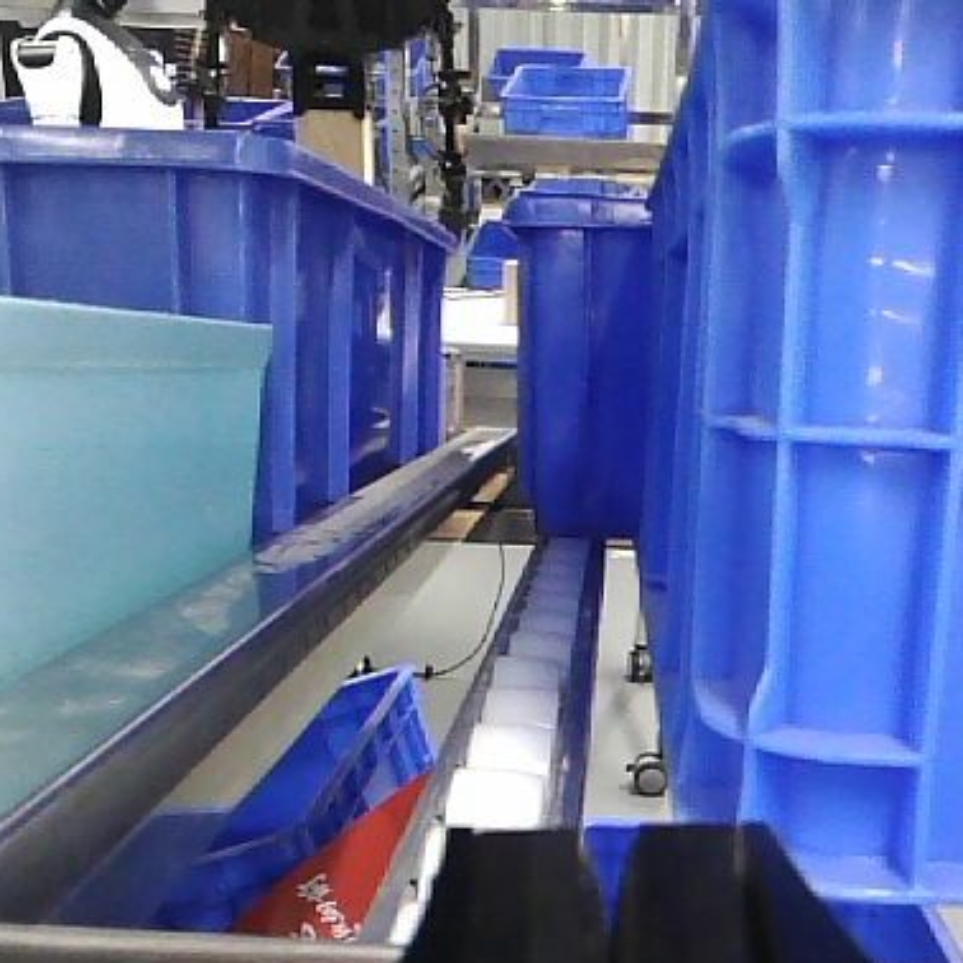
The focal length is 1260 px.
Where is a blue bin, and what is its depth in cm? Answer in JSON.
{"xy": [584, 243], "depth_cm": 63.7}
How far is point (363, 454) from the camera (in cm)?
67.0
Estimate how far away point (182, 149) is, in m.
0.474
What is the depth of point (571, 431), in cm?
67.1
